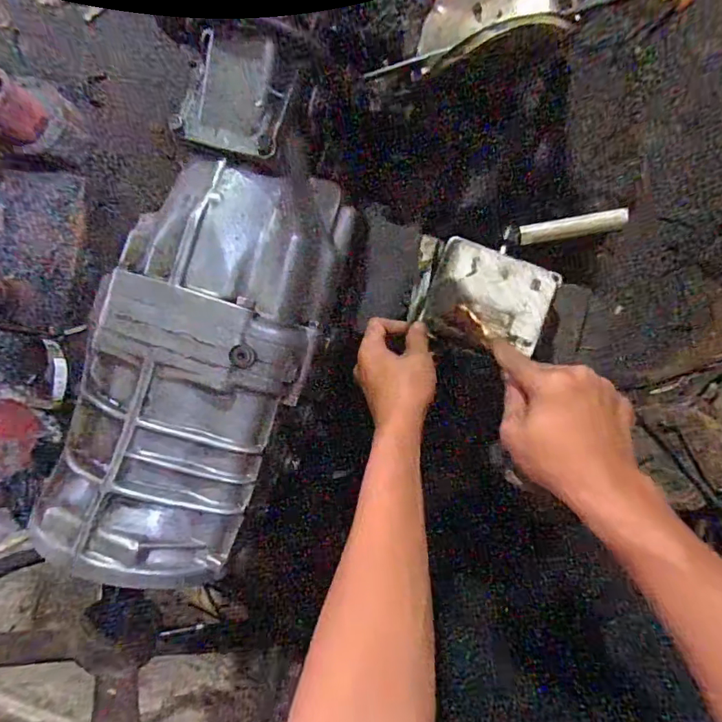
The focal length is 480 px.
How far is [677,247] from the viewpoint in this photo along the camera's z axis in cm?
104.4

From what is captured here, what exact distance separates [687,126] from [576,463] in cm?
110.7

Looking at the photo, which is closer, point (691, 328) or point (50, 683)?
point (50, 683)

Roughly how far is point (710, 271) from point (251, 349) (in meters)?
1.068

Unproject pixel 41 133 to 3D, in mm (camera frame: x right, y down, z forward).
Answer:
(-768, -546, 1144)

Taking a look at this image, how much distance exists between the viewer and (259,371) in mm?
398

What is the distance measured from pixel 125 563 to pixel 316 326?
0.814 feet

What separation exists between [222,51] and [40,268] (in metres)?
1.135

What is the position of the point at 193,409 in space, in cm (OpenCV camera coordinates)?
(-14.1, 4.1, 40.3)

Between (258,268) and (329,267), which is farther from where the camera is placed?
(329,267)

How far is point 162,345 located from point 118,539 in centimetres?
15.8

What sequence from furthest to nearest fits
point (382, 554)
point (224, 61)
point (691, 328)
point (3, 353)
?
point (3, 353)
point (691, 328)
point (224, 61)
point (382, 554)

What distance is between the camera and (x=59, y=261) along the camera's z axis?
4.158 feet

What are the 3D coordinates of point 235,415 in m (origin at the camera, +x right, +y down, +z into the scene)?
(-0.108, 0.046, 0.407)

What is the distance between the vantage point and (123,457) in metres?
0.391

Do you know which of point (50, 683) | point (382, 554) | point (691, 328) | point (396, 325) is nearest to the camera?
point (382, 554)

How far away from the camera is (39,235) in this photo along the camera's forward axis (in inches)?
48.25

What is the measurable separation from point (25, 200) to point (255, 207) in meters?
1.090

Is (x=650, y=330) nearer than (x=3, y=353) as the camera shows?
Yes

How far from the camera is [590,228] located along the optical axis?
1.619 ft

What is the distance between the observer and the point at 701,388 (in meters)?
1.021

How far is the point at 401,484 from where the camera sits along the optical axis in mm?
360

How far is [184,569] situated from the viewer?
0.400 m
